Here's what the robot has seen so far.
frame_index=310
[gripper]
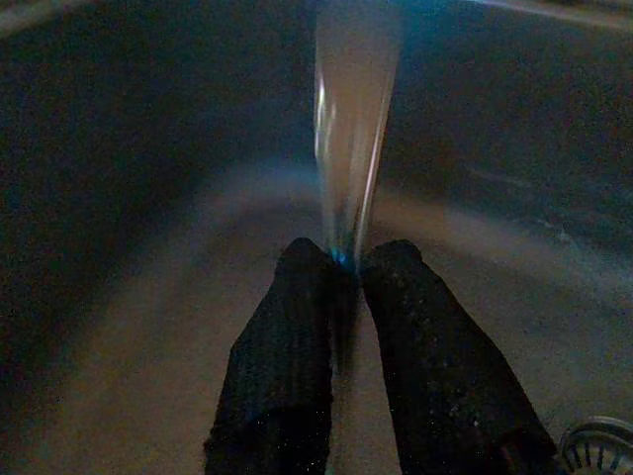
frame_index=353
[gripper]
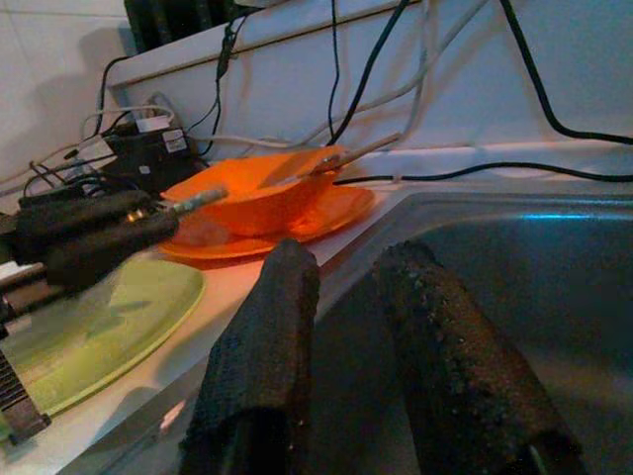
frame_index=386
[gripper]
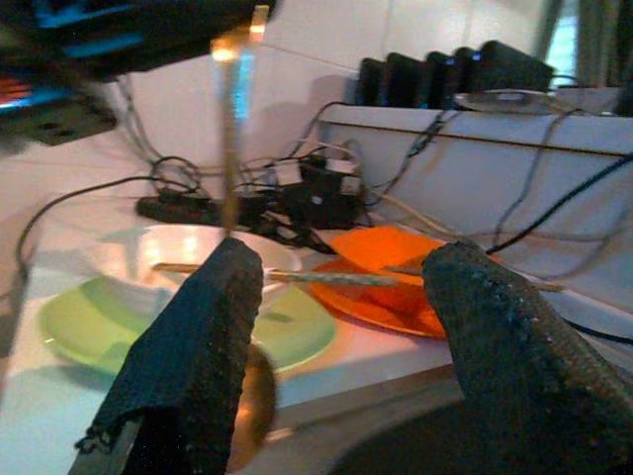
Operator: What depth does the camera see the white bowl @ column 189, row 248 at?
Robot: approximately 38.2 cm
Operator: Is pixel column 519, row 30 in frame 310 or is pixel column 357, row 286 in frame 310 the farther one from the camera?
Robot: pixel column 519, row 30 in frame 310
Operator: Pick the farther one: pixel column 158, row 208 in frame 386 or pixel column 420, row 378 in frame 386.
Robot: pixel column 158, row 208 in frame 386
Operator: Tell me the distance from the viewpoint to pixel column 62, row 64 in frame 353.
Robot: approximately 70.3 cm
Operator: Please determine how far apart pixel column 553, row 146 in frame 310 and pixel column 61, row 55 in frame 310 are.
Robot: approximately 28.7 cm
